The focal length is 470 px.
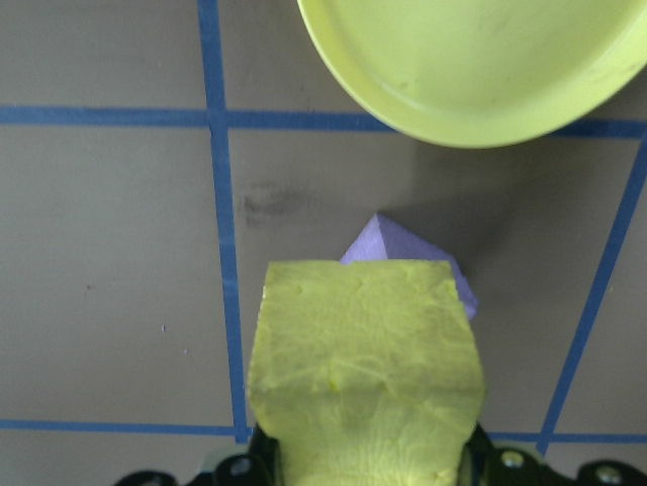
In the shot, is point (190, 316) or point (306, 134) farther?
point (190, 316)

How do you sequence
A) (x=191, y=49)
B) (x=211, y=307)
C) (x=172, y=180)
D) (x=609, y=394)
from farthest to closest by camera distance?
(x=609, y=394) > (x=211, y=307) > (x=172, y=180) > (x=191, y=49)

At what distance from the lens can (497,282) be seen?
0.987 ft

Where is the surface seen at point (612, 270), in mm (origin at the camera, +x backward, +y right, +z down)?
(-296, 181, 18)

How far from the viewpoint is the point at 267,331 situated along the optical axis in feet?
0.423

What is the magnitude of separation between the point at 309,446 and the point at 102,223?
0.217 meters

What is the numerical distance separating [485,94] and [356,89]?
70mm

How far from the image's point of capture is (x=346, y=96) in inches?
9.73

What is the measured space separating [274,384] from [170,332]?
229mm

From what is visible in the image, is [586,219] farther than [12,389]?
No

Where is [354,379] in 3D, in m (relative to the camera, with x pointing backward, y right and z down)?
(-0.115, 0.007, 0.034)

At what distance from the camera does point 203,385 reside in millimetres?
343

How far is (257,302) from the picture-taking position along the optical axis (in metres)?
0.309

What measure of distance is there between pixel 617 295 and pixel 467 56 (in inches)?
7.42

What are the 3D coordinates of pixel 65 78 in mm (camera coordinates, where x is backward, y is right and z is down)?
(-244, -137, -86)

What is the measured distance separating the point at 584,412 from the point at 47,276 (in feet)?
1.298

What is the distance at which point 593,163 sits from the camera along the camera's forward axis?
0.264m

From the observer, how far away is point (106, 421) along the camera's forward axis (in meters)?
0.363

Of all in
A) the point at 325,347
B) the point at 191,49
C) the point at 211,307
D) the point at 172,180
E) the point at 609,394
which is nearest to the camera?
the point at 325,347

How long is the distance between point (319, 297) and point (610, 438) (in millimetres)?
351

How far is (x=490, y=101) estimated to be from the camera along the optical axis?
0.243 meters

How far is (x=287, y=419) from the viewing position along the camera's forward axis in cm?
11.8

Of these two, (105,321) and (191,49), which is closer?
(191,49)
